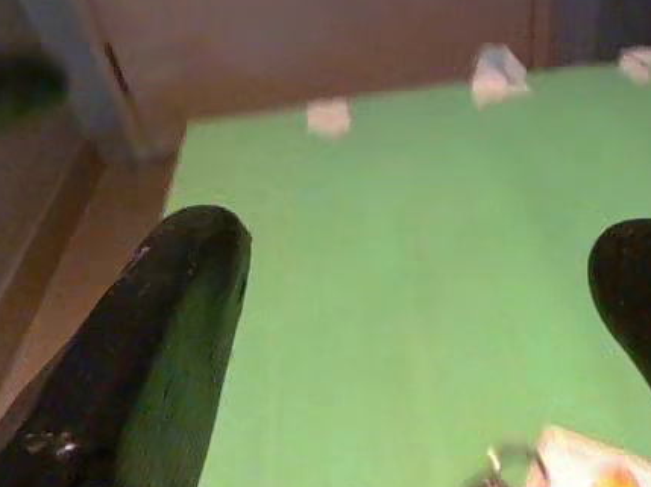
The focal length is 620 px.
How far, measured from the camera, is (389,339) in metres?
0.316

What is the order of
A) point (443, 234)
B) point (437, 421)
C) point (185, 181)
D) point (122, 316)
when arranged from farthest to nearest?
1. point (185, 181)
2. point (443, 234)
3. point (437, 421)
4. point (122, 316)

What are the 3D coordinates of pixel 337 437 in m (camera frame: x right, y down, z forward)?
(0.006, 0.086, 0.281)

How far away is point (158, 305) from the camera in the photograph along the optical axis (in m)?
0.073

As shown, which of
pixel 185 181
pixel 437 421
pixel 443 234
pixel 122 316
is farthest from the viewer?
pixel 185 181

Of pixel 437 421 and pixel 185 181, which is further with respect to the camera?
pixel 185 181

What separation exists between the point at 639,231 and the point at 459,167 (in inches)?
12.95

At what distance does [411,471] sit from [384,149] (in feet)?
0.788

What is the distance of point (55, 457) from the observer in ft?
0.187

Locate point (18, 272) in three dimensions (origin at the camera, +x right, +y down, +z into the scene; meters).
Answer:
(-0.503, 0.045, 1.074)

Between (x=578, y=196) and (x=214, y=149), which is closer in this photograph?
(x=578, y=196)

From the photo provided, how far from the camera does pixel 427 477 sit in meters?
0.260

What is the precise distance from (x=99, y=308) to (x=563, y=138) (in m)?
0.402

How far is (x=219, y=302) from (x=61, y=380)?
28 millimetres

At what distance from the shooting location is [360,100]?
1.627ft

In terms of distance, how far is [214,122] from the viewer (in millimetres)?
506

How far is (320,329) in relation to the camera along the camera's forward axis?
328mm

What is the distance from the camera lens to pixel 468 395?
284 millimetres

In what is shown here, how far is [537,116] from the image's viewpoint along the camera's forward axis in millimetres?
442

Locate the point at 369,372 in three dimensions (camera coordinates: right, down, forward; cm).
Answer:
(2.2, 6.2, 30.3)

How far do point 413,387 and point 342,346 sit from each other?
4.4 centimetres

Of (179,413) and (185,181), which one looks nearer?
(179,413)

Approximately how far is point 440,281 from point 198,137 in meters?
0.247
